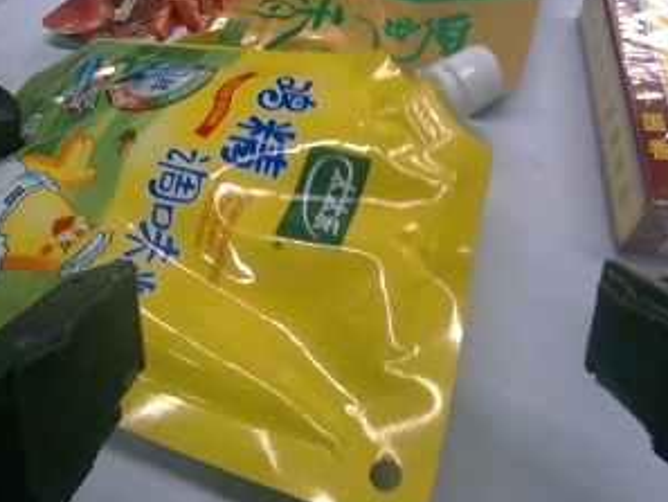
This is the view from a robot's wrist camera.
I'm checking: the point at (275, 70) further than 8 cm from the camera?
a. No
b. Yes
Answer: b. Yes
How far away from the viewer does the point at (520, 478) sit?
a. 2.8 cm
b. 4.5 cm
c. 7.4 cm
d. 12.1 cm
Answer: d. 12.1 cm
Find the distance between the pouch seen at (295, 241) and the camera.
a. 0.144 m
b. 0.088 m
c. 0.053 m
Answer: a. 0.144 m
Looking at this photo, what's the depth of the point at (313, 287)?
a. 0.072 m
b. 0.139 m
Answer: b. 0.139 m
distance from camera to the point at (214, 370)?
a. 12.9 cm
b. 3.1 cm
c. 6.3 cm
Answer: a. 12.9 cm
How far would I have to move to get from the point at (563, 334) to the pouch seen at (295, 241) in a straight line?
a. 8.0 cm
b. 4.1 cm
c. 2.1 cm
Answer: a. 8.0 cm
